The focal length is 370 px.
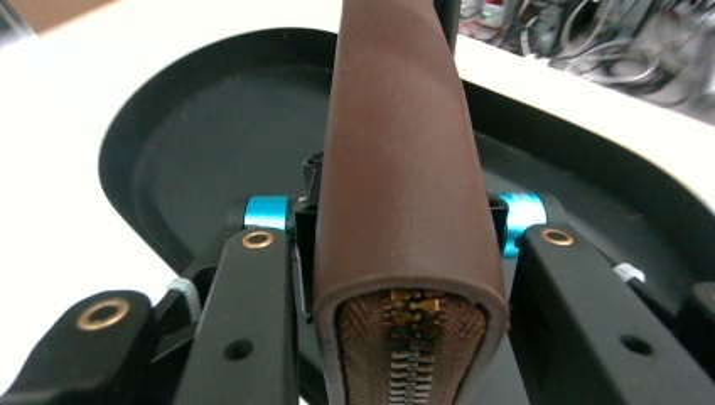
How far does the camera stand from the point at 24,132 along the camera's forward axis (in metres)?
0.24

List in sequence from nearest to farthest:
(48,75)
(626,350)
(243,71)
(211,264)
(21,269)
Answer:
(626,350) → (211,264) → (21,269) → (243,71) → (48,75)

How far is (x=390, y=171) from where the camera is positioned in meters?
0.07

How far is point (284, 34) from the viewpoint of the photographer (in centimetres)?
23.3

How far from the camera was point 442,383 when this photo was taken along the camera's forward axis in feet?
0.24

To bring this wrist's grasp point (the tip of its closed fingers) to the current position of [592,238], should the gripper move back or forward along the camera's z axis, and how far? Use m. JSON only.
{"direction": "forward", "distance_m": 0.041}

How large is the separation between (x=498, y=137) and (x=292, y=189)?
10.6cm

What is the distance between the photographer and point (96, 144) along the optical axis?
22.5 centimetres

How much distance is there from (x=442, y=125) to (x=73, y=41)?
36.4cm

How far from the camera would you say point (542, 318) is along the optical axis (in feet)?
0.22

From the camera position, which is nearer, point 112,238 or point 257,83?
point 112,238

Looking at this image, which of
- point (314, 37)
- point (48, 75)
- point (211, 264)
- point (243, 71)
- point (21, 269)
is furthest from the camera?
point (48, 75)

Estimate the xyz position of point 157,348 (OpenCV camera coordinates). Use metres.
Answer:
(-0.033, 0.025, 0.061)

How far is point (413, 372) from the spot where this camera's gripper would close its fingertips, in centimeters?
4.9

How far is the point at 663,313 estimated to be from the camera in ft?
0.22

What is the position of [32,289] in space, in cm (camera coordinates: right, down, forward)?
(-15.0, 4.0, 16.8)

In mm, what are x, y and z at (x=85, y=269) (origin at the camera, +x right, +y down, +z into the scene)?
(-129, 32, 172)

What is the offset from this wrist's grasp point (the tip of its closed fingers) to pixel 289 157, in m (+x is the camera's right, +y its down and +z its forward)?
(-0.046, -0.031, 0.087)

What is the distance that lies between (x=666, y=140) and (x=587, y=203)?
0.251 ft

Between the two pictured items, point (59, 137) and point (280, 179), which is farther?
point (59, 137)

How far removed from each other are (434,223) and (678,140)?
0.20 m

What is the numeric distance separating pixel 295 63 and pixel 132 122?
105 millimetres

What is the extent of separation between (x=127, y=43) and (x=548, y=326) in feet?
1.16

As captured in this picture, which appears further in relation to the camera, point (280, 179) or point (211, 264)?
point (280, 179)

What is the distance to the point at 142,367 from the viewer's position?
5.6 centimetres

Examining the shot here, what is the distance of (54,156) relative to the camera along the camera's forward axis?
0.22m

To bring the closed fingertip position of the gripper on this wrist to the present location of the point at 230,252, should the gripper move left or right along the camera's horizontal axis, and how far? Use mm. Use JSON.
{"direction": "left", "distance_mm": 34}
